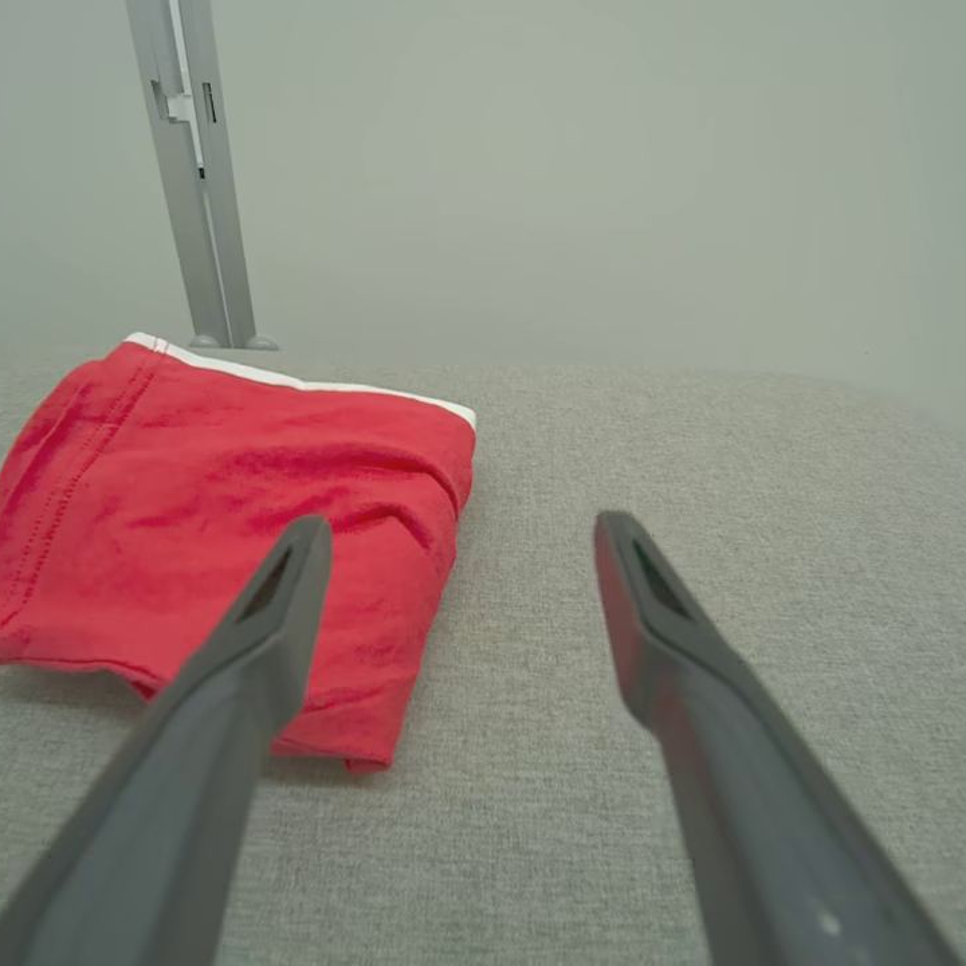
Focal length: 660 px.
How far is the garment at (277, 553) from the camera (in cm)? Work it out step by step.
Actual span ~ 15.3 cm
Endpoints: (0, 474), (439, 599)
Span in pixels = sqrt((439 - 0)**2 + (599 - 474)**2) = 456 px
Distance from the camera = focal length * actual span / span in pixels = 660 * 15.3 / 456 = 22.1 cm
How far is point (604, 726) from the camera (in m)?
0.21
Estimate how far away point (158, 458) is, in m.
0.23
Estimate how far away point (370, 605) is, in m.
0.20
